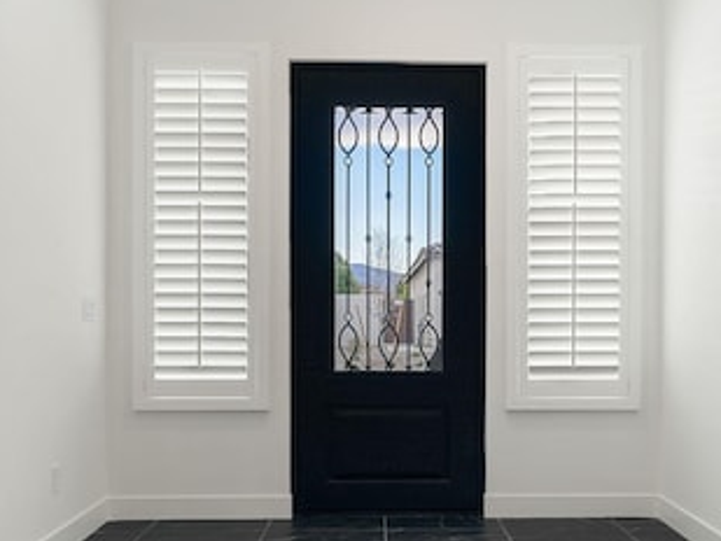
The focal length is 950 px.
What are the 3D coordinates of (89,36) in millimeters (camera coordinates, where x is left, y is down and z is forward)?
(1365, -1182, 4872)

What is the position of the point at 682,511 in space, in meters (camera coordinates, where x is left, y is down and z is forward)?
(-1.64, 1.23, 4.75)

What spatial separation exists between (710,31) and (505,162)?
4.07ft

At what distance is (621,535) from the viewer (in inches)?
186

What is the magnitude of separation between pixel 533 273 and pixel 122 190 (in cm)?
227

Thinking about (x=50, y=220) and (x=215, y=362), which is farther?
(x=215, y=362)

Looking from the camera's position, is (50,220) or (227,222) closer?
(50,220)

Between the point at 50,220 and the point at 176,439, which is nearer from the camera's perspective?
the point at 50,220

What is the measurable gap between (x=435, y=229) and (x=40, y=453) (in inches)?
92.0

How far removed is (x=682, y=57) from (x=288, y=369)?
2631mm

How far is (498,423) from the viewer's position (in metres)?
5.17

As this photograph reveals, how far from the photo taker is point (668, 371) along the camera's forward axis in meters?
5.05

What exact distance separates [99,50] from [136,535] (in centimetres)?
251

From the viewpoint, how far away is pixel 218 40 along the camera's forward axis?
5174mm

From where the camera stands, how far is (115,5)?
5183 millimetres

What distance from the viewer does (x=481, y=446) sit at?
5188 mm

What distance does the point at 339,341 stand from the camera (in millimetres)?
5226

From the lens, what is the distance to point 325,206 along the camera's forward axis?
5.21 m

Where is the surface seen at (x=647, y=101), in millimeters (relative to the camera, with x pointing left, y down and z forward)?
(-1573, -924, 5186)

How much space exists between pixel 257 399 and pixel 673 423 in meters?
2.22

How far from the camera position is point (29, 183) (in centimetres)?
405
